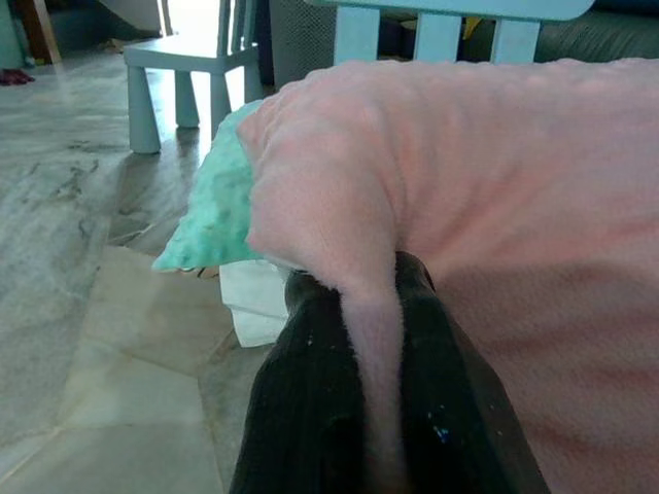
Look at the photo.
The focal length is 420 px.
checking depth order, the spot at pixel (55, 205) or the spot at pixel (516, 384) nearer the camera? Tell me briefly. The spot at pixel (516, 384) is nearer.
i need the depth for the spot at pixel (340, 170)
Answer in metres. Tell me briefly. The depth is 0.082 meters.
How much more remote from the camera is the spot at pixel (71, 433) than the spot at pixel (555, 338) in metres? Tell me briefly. Approximately 0.445 meters.
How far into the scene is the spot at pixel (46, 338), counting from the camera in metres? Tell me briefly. About 0.663 meters from the camera.
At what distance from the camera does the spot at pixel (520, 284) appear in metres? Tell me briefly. 0.097 meters or so.
